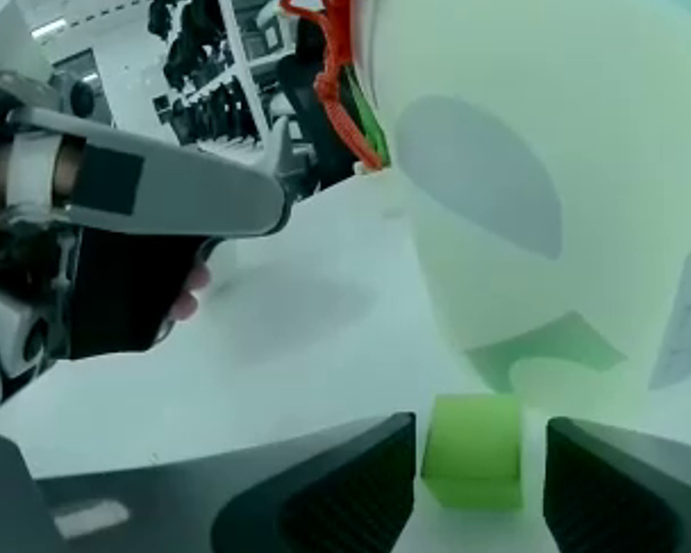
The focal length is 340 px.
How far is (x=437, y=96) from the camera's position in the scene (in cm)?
7.6

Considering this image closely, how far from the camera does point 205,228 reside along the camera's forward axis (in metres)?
0.132

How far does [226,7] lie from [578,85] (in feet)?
4.996

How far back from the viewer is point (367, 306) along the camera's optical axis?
0.223 m

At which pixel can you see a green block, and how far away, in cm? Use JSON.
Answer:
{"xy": [473, 451], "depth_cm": 9.3}

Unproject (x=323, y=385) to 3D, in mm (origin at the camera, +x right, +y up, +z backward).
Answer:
(-13, -56, -183)

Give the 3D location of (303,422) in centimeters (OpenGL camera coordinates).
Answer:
(-2.3, -6.9, -17.0)

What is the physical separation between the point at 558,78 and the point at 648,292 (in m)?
0.060

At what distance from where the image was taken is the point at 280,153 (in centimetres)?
116.3

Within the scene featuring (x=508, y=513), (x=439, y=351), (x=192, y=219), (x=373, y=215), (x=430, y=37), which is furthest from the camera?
(x=373, y=215)

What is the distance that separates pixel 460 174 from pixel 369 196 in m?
0.297

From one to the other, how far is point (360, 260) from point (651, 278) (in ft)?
0.715

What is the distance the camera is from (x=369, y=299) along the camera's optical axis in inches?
8.92

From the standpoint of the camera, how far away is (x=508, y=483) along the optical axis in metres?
0.092

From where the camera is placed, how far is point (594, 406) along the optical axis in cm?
9.9

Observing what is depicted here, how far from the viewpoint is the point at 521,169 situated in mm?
68

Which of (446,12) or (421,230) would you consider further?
(421,230)

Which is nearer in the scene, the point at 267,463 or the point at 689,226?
the point at 689,226
